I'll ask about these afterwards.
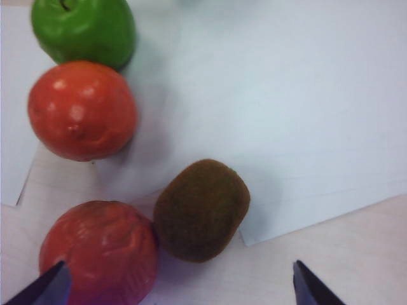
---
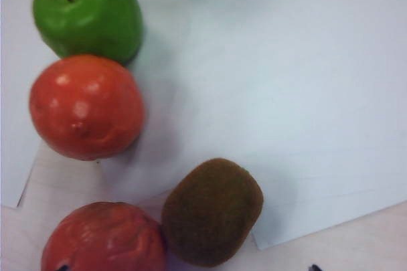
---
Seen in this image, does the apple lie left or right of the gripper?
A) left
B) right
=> A)
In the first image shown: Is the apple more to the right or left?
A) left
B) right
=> A)
